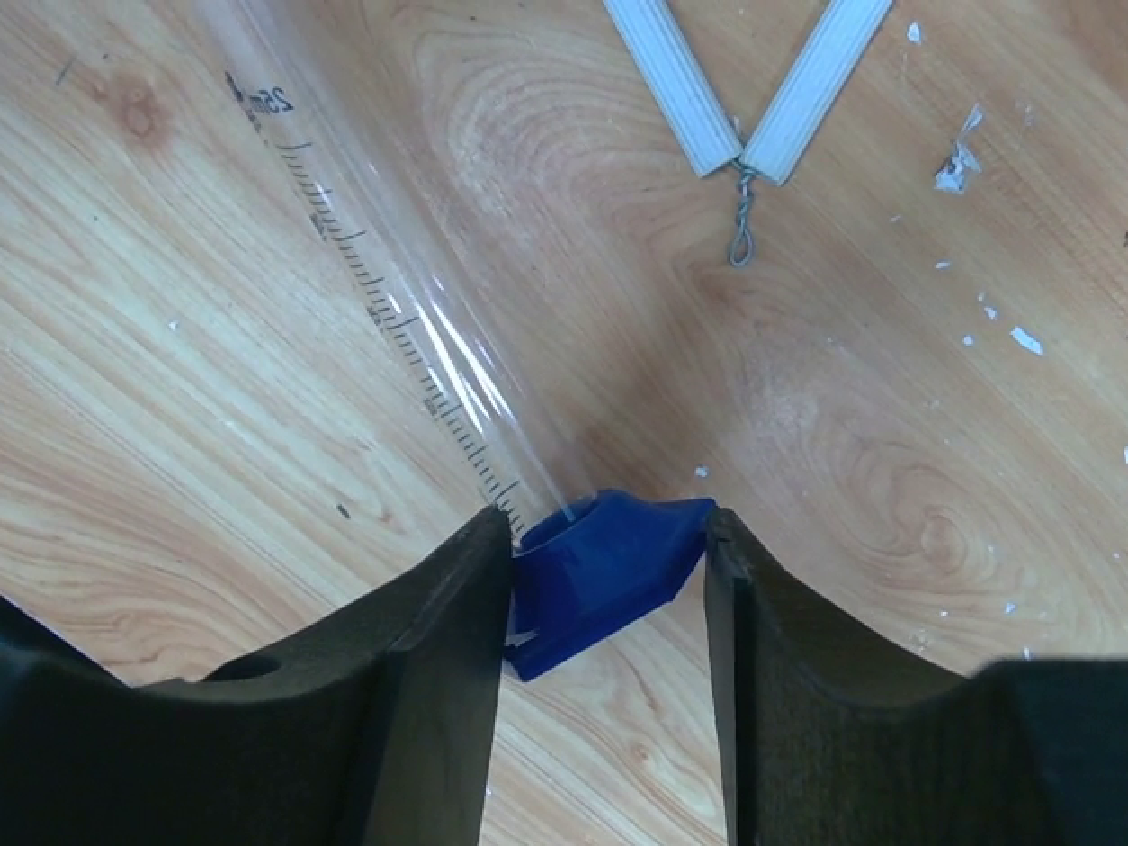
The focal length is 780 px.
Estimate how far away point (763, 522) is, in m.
0.184
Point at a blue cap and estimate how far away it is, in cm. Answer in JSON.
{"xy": [607, 562], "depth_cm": 14.0}
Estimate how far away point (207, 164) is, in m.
0.163
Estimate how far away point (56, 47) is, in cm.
15.7
